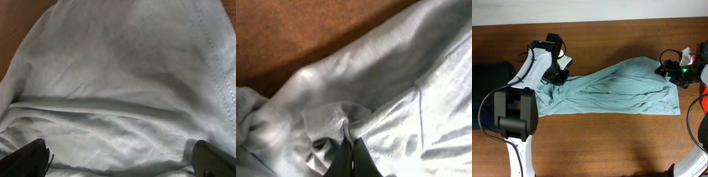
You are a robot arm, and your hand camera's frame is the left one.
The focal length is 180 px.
Which is further into the scene, the point at 10,1 or the stitched hem near 228,90?

point at 10,1

Tell me how far into the scene the point at 202,29 sits, measured from the camera. [metres] Number only.

0.119

Estimate how far from the lens the point at 30,41 is. [metres] Number only.

0.211

